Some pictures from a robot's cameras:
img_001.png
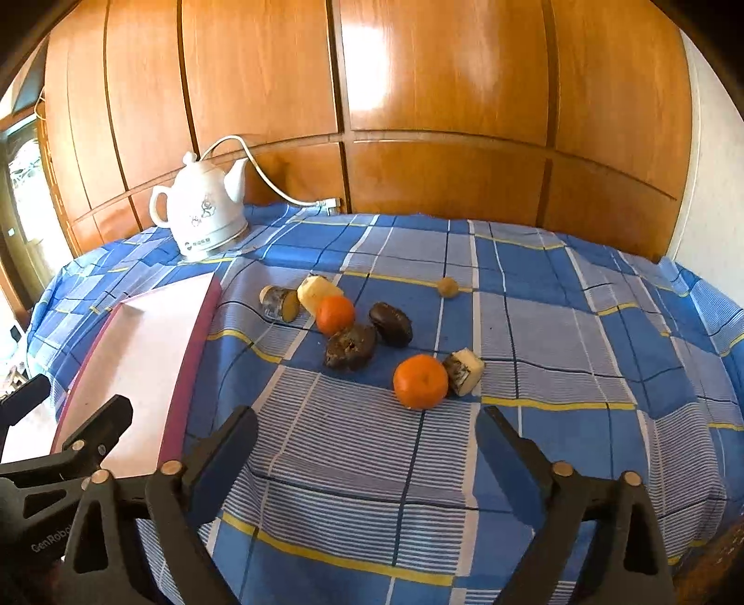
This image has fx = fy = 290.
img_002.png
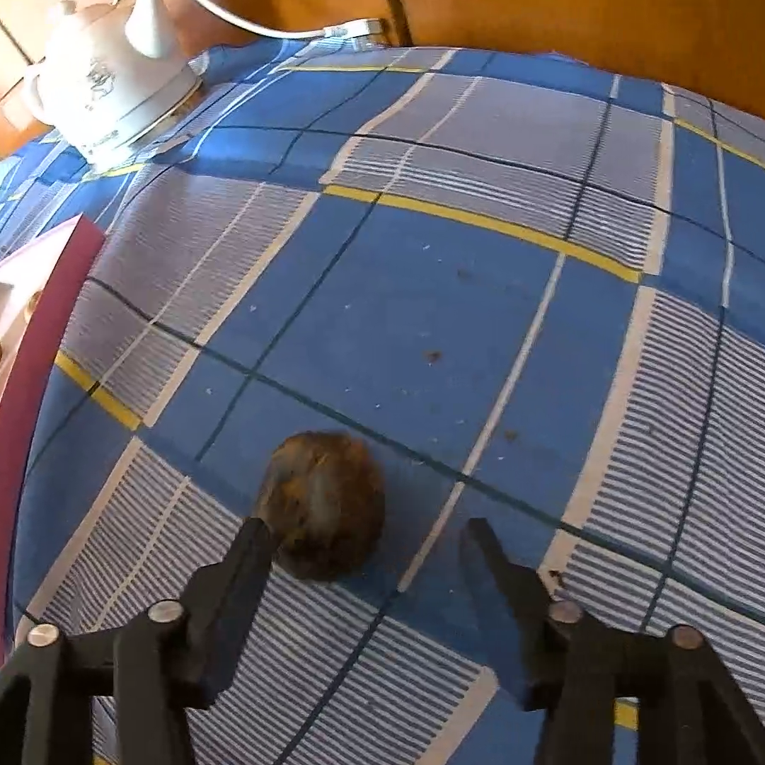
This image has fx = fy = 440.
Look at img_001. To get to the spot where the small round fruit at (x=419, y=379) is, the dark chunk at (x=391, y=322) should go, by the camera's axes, 1 in right, 2 in down and 2 in back.
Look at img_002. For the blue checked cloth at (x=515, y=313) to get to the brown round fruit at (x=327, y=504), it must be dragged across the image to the left.
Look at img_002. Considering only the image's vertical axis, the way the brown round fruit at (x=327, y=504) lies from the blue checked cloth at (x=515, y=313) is down.
